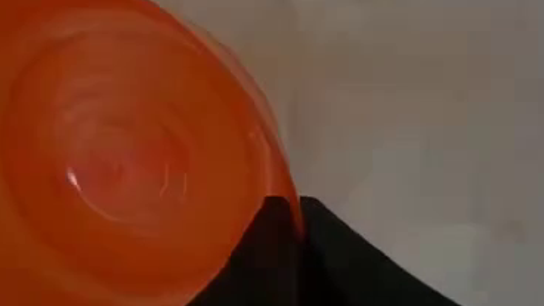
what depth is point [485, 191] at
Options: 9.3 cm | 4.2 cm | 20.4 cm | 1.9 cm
20.4 cm
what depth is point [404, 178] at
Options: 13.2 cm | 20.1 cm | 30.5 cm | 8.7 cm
20.1 cm
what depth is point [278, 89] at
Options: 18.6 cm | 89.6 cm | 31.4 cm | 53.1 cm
18.6 cm
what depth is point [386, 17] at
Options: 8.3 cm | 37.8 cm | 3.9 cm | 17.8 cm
17.8 cm
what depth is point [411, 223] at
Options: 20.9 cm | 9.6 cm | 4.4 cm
20.9 cm
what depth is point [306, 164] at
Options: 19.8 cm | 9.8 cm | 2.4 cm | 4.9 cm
19.8 cm
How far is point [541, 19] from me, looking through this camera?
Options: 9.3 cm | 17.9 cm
17.9 cm
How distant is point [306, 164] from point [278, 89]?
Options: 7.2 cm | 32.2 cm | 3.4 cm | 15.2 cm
3.4 cm
